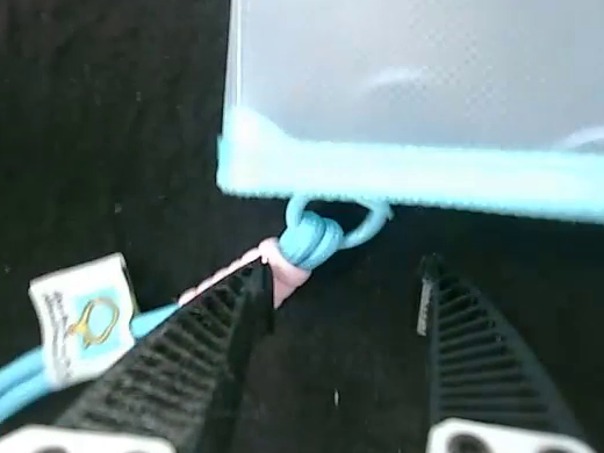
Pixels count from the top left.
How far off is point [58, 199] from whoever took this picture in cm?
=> About 15.6cm.
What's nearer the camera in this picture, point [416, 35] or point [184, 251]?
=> Point [416, 35].
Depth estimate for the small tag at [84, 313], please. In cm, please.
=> About 15.2cm.
